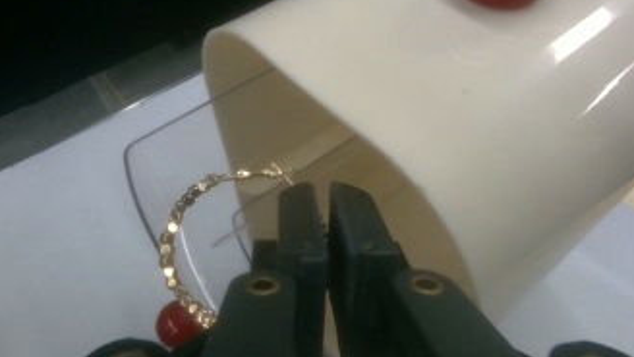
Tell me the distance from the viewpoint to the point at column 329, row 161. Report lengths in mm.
241

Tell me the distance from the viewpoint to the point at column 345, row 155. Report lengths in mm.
250

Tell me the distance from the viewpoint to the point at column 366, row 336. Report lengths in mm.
76

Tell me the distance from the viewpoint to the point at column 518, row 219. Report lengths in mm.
98

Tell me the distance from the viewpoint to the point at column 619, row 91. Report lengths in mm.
114

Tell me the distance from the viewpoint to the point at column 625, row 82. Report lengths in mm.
115

